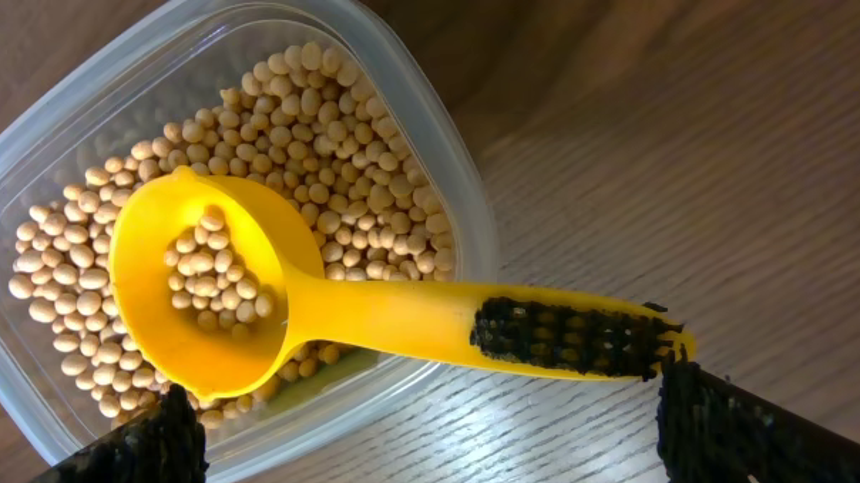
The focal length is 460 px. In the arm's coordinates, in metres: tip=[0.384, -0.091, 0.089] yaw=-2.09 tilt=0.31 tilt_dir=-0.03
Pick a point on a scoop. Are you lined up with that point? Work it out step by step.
Scoop: at (387, 321)
Where the gripper would land: (429, 365)
Error right in the image ~ -0.010 m
Error up in the image ~ 0.014 m
Image right, in the arm's axes = (cos(yaw), sin(yaw)) = (cos(-2.09), sin(-2.09)) = (-0.496, -0.868)
Image up, in the arm's axes = (-sin(yaw), cos(yaw)) = (0.868, -0.496)
Move = error right * image right + error up * image up = -0.010 * (-0.496, -0.868) + 0.014 * (0.868, -0.496) = (0.017, 0.002) m
New position = tip + move = (0.384, -0.091) + (0.017, 0.002) = (0.401, -0.089) m
Length of the move = sqrt(0.017**2 + 0.002**2) = 0.017 m
Lined up (within 0.02 m)? 0.017 < 0.02, so yes
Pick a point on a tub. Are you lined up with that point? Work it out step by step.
Tub: at (452, 170)
Where the gripper would land: (429, 365)
Error right in the image ~ 0.005 m
Error up in the image ~ 0.052 m
Image right, in the arm's axes = (cos(yaw), sin(yaw)) = (cos(-2.09), sin(-2.09)) = (-0.496, -0.868)
Image up, in the arm's axes = (-sin(yaw), cos(yaw)) = (0.868, -0.496)
Move = error right * image right + error up * image up = 0.005 * (-0.496, -0.868) + 0.052 * (0.868, -0.496) = (0.043, -0.030) m
New position = tip + move = (0.384, -0.091) + (0.043, -0.030) = (0.427, -0.121) m
Length of the move = sqrt(0.043**2 + (-0.030)**2) = 0.052 m
Lined up (within 0.02 m)? 0.052 >= 0.02, so no
